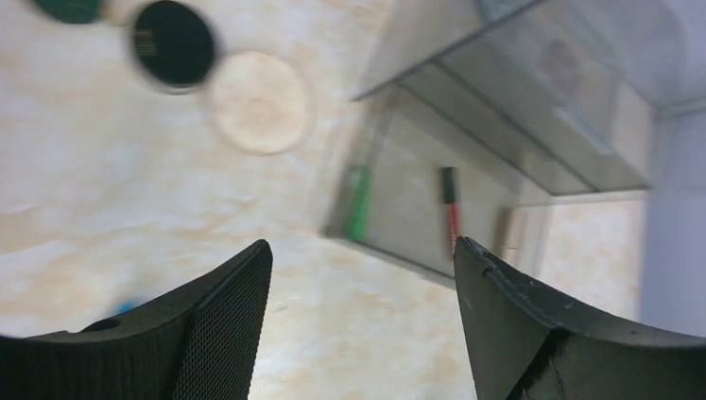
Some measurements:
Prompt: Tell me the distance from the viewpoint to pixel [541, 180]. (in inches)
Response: 16.8

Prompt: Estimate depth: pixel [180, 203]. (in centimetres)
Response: 31.4

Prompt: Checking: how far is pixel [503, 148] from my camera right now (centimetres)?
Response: 39.2

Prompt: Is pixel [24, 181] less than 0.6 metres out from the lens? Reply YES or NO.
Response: YES.

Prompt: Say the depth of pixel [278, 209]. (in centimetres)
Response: 35.3

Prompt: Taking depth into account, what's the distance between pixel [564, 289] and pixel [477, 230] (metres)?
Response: 0.184

